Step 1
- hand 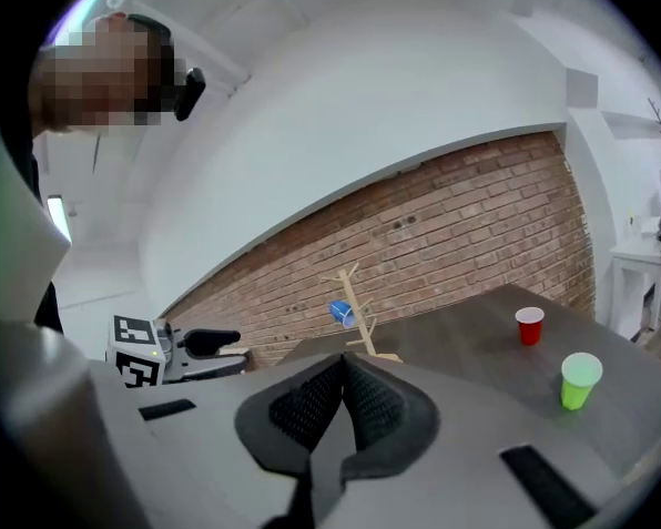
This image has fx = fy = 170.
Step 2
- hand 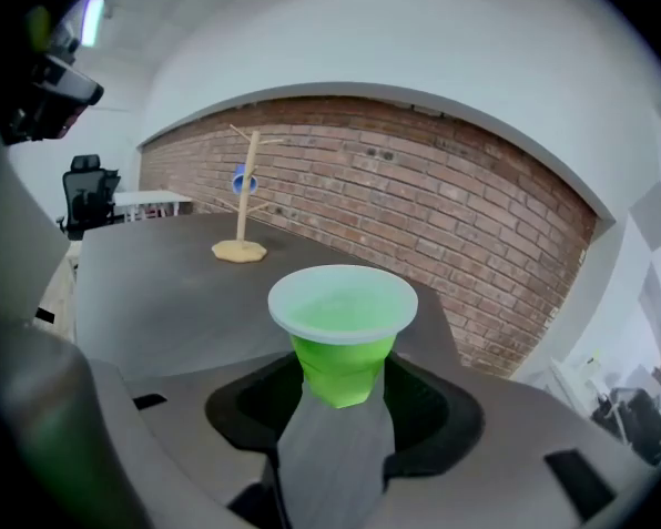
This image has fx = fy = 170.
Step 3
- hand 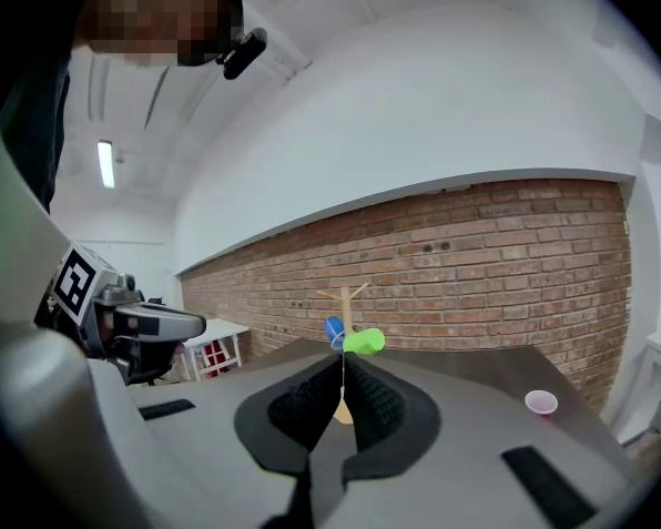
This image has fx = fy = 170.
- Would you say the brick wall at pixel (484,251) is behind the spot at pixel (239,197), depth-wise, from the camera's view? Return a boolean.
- false
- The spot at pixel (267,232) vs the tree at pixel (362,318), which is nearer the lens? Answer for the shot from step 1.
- the tree at pixel (362,318)
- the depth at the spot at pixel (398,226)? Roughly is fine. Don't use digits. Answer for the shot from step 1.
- seventy-seven centimetres
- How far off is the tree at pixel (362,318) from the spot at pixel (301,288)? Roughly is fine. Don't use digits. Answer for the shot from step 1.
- sixty-two centimetres
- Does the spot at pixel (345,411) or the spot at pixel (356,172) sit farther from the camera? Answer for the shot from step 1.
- the spot at pixel (356,172)
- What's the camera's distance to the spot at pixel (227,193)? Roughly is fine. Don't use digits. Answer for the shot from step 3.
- one hundred thirty-seven centimetres
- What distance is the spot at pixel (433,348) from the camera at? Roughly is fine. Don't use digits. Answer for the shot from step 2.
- thirty centimetres
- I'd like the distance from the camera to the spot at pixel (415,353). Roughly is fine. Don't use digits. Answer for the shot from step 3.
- sixty-two centimetres
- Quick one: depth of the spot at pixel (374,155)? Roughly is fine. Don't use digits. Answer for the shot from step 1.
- sixty-four centimetres
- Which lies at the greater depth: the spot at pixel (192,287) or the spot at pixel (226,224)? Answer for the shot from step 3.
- the spot at pixel (192,287)
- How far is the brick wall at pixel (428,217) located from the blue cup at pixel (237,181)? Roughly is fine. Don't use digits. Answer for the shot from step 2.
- sixty-nine centimetres
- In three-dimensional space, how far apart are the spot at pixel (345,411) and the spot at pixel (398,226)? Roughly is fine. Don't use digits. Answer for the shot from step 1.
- seventy-seven centimetres
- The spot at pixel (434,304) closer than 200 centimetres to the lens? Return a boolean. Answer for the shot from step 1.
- true
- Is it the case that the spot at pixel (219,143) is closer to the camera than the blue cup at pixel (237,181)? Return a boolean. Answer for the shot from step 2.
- false
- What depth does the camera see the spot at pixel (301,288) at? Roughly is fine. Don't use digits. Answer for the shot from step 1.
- one hundred two centimetres
